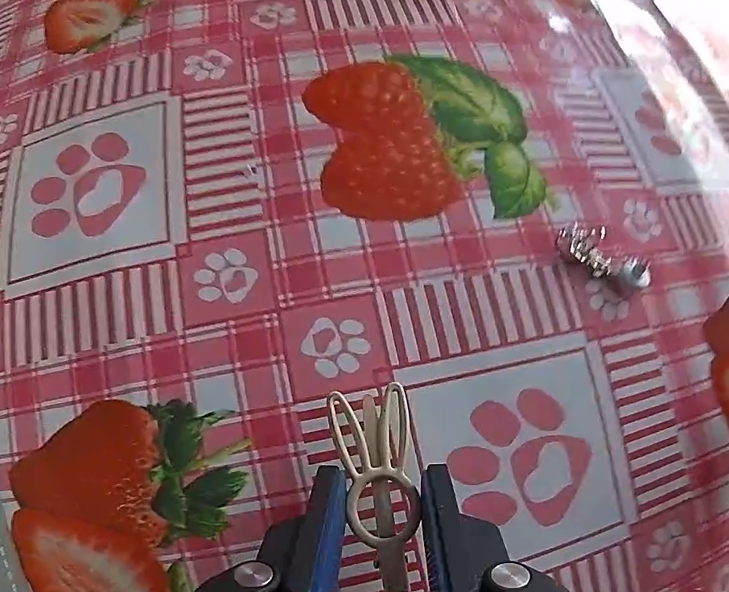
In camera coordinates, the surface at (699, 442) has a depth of 14.8 cm.
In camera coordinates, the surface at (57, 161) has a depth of 16.1 cm.
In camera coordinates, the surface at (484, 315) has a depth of 15.5 cm.
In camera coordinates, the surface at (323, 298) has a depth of 15.2 cm.
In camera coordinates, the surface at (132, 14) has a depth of 19.0 cm.
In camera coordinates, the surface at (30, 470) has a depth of 12.5 cm.
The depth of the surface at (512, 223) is 16.8 cm.
